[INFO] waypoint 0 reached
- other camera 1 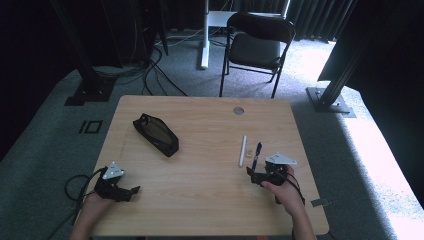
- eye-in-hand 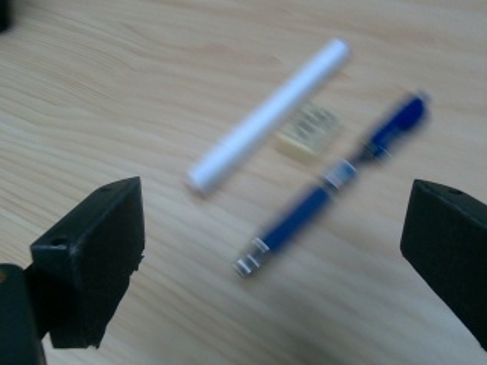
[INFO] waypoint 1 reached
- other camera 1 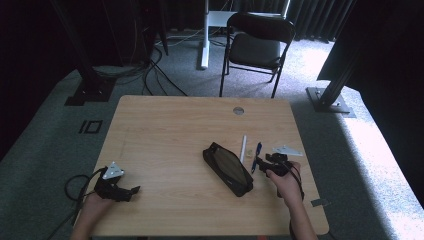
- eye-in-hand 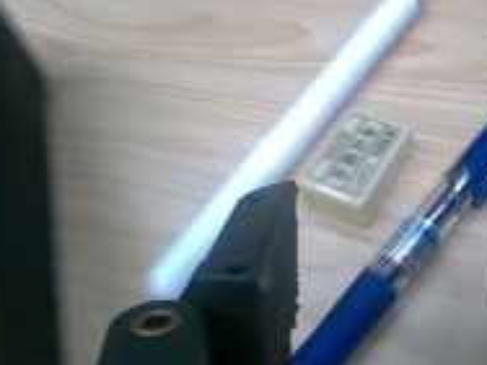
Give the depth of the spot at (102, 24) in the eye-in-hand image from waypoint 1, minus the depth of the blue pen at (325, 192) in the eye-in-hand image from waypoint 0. 10.8 cm
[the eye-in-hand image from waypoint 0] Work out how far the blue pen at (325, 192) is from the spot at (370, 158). Roughly 3.8 cm
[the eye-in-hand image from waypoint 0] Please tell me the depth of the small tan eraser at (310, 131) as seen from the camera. Roughly 17.2 cm
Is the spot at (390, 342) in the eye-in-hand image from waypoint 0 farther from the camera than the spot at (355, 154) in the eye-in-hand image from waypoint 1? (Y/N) N
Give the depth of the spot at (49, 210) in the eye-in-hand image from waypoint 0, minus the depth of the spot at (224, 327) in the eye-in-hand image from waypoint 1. 9.4 cm
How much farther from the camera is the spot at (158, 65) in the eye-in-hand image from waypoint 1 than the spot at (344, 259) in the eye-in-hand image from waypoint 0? 8.9 cm
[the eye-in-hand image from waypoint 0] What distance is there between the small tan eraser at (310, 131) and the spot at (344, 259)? Roughly 6.7 cm
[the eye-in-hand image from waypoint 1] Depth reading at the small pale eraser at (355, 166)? Roughly 16.2 cm
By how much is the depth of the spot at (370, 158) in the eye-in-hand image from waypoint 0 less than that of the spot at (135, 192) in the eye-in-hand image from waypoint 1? 2.6 cm
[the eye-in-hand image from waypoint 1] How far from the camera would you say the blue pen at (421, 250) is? Roughly 14.6 cm
